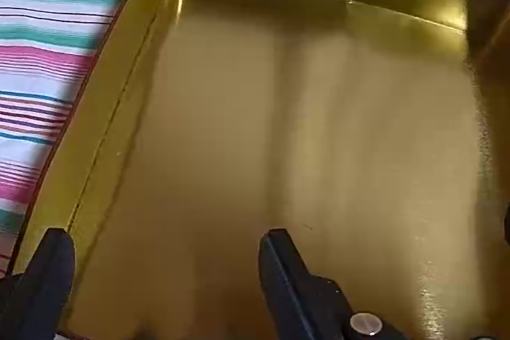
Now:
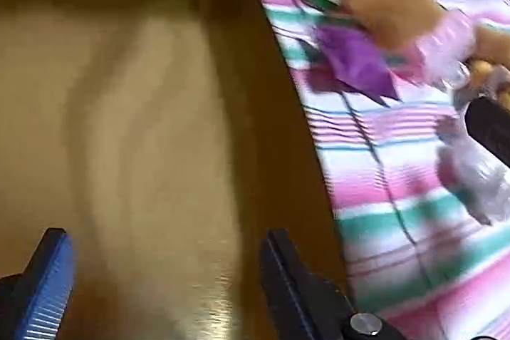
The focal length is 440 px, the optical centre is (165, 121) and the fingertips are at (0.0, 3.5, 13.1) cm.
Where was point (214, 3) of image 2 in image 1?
[489, 61]
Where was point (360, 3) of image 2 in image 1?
out of view
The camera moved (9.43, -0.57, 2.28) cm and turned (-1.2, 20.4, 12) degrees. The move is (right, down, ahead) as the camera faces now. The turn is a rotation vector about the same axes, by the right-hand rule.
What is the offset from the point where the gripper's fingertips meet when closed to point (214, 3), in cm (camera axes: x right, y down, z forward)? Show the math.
In image 1: (489, 61)
Lens distortion: too large to triangulate
Estimated depth ~ 31.1 cm
Right of the camera ~ 3.6 cm
Down from the camera ~ -8.6 cm
Offset = (right, down, depth) - fingertips = (3.6, -8.6, 31.1) - (0.0, 3.5, 13.1) = (3.6, -12.1, 18.0) cm
Between the fingers? no
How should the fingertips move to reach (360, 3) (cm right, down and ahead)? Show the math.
In image 1: out of view, so can't triangulate
Estimated depth ~ 29.9 cm
Right of the camera ~ 14.6 cm
Down from the camera ~ -8.8 cm
Offset = (right, down, depth) - fingertips = (14.6, -8.8, 29.9) - (0.0, 3.5, 13.1) = (14.6, -12.3, 16.8) cm
Between the fingers? no
